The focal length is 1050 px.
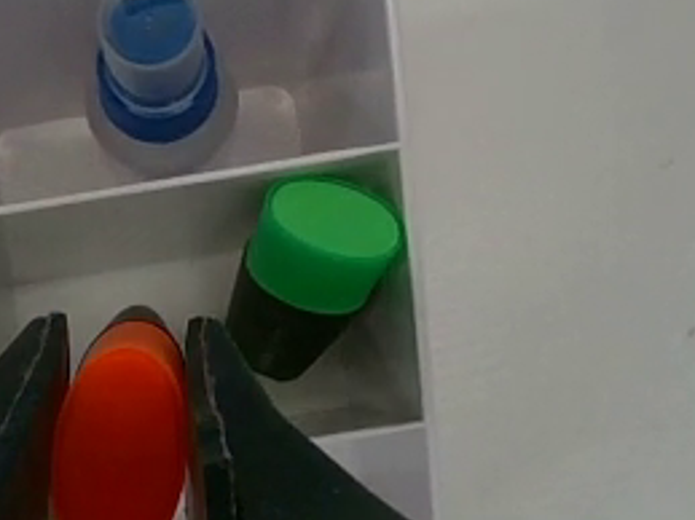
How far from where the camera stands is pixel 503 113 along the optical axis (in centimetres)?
31.0

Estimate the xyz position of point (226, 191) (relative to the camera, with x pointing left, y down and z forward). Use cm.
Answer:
(2.3, -1.3, 19.6)

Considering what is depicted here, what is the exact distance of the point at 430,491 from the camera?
0.212 meters

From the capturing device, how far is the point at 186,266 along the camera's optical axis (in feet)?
0.951

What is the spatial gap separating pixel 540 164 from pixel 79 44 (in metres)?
0.144

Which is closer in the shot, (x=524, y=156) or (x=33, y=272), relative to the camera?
(x=33, y=272)

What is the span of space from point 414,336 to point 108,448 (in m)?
0.088

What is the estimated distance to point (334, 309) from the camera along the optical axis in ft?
0.703

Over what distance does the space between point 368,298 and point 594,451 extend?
3.94 inches

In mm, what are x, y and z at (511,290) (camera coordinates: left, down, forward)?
(-44, 8, 304)

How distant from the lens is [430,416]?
20.5 cm

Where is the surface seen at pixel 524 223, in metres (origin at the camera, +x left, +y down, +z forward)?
(-0.048, -0.010, 0.307)

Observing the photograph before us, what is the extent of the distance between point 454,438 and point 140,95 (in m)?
0.156

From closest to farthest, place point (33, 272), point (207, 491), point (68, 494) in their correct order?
point (207, 491) < point (68, 494) < point (33, 272)

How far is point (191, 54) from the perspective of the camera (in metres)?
0.170

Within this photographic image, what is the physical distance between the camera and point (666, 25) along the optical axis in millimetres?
317

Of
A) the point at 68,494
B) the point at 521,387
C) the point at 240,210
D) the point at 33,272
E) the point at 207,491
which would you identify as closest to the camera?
the point at 207,491

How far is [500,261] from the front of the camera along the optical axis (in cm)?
30.5

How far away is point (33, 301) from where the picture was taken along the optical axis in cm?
28.1

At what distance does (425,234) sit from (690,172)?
0.077 m

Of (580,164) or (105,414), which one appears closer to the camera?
(105,414)

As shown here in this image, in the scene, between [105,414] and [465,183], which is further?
[465,183]

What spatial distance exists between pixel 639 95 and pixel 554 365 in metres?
0.081
